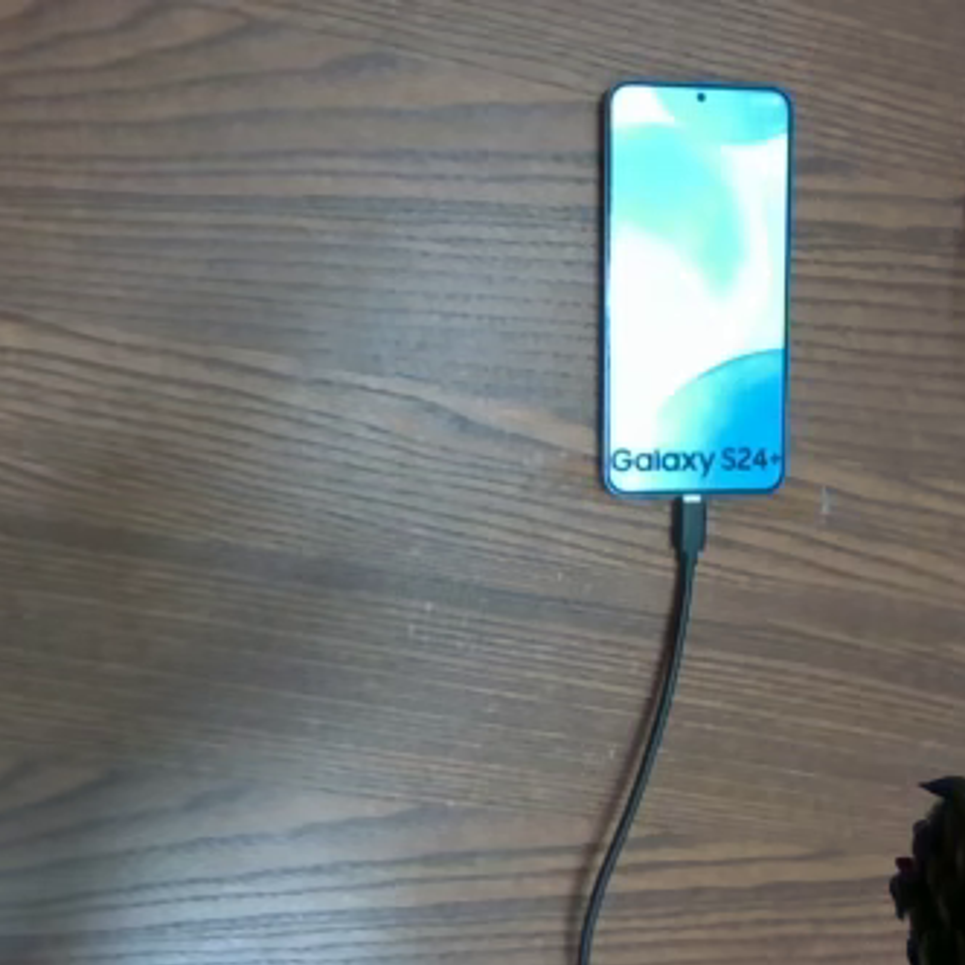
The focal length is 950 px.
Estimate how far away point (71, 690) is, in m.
0.35
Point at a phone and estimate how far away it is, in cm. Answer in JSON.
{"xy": [696, 135], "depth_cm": 36.0}
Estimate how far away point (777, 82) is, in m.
0.37
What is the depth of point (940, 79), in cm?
38.2
